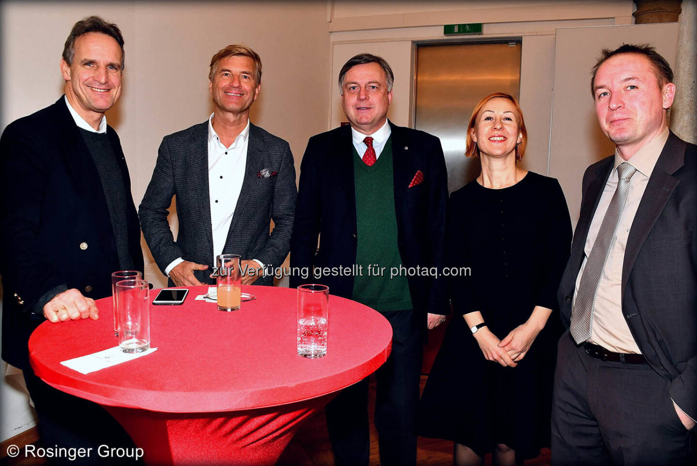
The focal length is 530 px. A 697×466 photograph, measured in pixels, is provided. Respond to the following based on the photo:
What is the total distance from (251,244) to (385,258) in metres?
0.66

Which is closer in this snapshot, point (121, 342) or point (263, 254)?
point (121, 342)

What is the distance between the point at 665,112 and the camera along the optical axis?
1.80 m

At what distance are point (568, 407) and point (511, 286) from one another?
1.61 feet

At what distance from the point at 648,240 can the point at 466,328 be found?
796 mm

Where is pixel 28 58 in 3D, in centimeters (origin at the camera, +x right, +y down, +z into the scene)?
(-160, -87, 262)

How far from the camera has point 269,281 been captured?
260 cm

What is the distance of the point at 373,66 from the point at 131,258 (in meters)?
1.38

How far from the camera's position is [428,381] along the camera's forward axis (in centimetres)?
227

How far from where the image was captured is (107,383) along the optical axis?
1.17 meters

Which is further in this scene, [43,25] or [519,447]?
[43,25]

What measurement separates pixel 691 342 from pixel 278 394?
1249 millimetres

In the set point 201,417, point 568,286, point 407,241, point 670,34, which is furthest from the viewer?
point 670,34

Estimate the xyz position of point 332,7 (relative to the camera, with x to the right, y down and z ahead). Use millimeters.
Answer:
(-183, -2612, 6109)

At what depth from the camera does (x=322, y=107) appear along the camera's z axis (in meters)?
6.12

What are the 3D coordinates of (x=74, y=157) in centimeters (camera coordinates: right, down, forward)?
(-103, -28, 199)

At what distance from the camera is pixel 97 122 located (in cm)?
218

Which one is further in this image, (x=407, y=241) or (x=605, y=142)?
(x=605, y=142)

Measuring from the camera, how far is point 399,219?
2369 mm

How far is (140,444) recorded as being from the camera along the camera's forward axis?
4.66 feet

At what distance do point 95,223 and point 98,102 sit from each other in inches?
19.4

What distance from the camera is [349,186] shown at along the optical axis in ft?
7.86

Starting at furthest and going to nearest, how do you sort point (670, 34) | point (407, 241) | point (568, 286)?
1. point (670, 34)
2. point (407, 241)
3. point (568, 286)
